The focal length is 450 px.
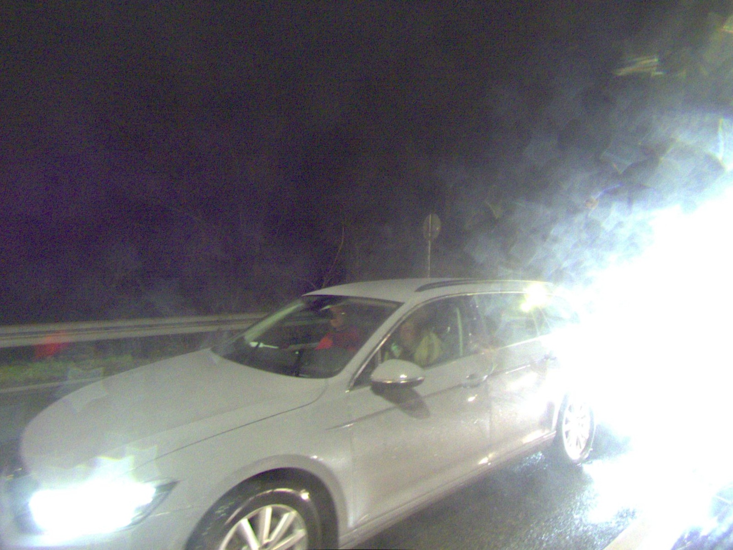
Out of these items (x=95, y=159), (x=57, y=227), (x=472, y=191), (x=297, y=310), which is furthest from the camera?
(x=472, y=191)

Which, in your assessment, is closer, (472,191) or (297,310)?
(297,310)

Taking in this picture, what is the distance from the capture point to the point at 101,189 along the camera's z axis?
1463 centimetres

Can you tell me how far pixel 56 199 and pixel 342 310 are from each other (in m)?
12.1

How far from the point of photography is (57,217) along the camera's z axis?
13.1 meters

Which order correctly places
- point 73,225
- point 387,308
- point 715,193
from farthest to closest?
point 715,193
point 73,225
point 387,308

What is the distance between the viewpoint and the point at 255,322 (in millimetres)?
3569

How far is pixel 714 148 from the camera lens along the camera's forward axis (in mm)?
42040

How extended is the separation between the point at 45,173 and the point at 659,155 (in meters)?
50.3

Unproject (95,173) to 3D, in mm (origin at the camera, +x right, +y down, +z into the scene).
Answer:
(-8438, -3044, 14039)

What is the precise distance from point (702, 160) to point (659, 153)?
359 centimetres

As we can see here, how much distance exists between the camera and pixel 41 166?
12.7 m

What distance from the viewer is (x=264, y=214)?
58.0 ft

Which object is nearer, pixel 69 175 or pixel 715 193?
pixel 69 175

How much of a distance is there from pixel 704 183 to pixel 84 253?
41.6 metres

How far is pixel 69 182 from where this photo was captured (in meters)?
13.6

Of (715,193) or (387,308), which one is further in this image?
(715,193)

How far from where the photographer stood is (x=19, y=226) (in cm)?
6198

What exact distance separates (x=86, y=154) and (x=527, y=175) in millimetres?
20714

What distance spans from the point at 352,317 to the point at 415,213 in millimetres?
20254

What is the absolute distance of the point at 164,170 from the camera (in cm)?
1445

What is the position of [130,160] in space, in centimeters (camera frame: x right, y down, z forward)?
(-730, -341, 1392)

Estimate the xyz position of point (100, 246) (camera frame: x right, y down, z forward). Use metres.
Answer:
(-7.90, -0.81, 13.40)
